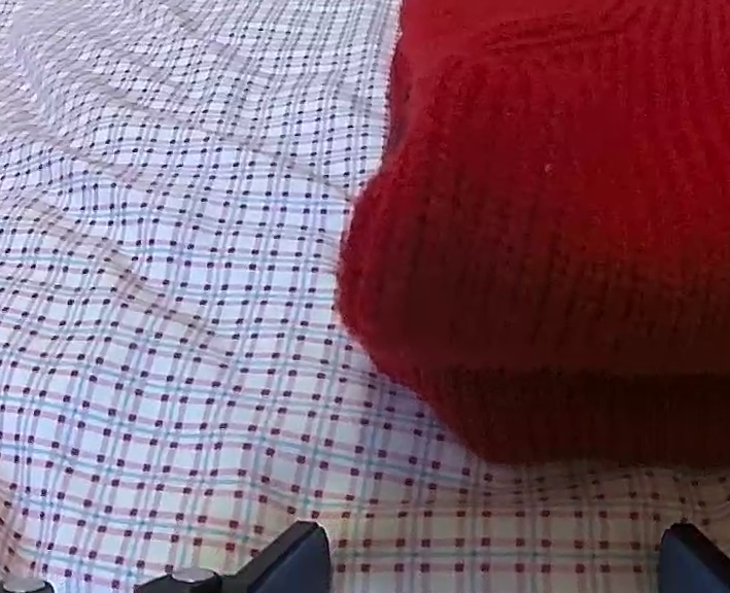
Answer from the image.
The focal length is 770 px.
Prompt: Tell me how far into the scene the spot at pixel column 166, row 569 sits, measured from the camera.
Response: The camera is 17.3 cm from the spot at pixel column 166, row 569.

Prompt: how far between the spot at pixel column 318, row 506 and the bed near column 34, row 145
Response: Looks like 20.2 cm.

Prompt: Please tell me the depth of the spot at pixel column 221, row 250 as seen from the camera.
Response: Close to 24.6 cm.

Prompt: Please tell me whether the spot at pixel column 706, row 288 or the bed near column 34, row 145 is farther from the camera.
Response: That's the bed near column 34, row 145.

Prompt: So how far away from us is the spot at pixel column 533, row 233 in this picture?
Response: About 12.8 cm.

Prompt: What's the distance from my viewpoint to the spot at pixel column 472, row 71?
Response: Its depth is about 13.4 cm.

Prompt: What's the distance from my viewpoint to the spot at pixel column 318, row 506?
Response: Estimated at 18.1 cm.

